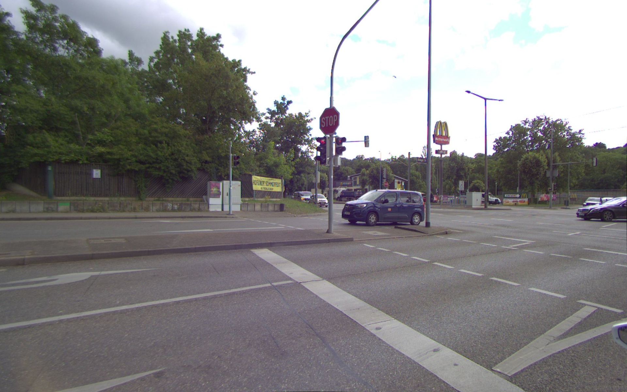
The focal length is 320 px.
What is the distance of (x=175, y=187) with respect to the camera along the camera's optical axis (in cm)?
1917

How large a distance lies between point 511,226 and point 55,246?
1692cm

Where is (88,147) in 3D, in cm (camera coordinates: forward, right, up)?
(1694, -1197, 256)

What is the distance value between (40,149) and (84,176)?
2116 mm

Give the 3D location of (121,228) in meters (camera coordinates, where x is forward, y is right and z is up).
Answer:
(11.07, -6.68, -0.98)

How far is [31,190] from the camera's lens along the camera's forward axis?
639 inches

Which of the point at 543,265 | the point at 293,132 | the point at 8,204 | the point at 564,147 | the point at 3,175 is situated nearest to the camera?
the point at 543,265

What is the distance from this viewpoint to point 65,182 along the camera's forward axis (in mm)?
16306

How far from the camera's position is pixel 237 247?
820 centimetres

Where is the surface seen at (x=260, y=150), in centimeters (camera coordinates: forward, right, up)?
(2698, -463, 386)

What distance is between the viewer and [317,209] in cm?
2400

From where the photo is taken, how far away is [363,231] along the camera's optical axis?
12.1 metres

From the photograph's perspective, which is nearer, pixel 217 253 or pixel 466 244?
pixel 217 253

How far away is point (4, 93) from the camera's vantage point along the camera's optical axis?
53.9 ft

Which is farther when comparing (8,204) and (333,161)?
(8,204)

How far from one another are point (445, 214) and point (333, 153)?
14146 mm

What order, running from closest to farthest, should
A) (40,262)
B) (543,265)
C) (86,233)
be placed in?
(40,262), (543,265), (86,233)

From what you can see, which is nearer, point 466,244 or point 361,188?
point 466,244

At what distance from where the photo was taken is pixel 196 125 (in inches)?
876

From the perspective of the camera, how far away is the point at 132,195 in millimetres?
17678

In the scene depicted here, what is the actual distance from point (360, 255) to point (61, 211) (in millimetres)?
14527

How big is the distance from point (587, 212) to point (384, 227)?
1600 centimetres

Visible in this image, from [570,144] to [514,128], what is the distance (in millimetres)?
9353
